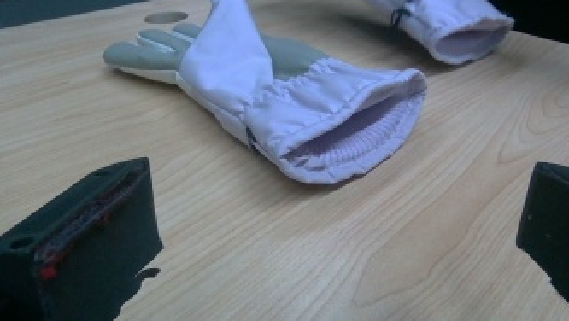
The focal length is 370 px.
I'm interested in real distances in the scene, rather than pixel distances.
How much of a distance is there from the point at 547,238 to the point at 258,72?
18.5 cm

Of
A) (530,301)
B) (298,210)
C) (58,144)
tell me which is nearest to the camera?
(530,301)

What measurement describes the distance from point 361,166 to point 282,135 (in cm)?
4.9

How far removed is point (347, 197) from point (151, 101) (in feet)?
0.547

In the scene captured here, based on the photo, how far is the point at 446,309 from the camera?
13.7 cm

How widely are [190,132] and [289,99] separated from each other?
71 mm

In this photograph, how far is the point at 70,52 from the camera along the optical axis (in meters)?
0.357

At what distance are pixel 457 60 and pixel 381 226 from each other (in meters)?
0.205

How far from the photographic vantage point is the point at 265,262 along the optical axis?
15.8 centimetres

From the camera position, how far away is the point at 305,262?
157mm

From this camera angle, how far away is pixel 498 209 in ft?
0.585

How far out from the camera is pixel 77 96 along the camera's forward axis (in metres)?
0.283

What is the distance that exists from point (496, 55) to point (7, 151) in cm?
38.4

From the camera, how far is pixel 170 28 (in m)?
0.407

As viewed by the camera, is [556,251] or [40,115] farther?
[40,115]

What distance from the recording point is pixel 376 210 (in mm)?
180

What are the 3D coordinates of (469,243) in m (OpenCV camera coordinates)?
(0.083, 0.037, 0.162)

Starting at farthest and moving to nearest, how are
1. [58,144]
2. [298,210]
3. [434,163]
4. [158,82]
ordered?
[158,82] > [58,144] > [434,163] > [298,210]

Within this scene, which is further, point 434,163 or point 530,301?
point 434,163

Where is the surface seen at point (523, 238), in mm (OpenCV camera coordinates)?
(58, 19, 87)

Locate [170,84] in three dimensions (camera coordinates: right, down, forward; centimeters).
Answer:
(-9.0, -6.0, 29.7)

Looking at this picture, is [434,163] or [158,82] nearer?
[434,163]

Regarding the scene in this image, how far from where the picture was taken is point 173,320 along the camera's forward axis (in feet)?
0.451
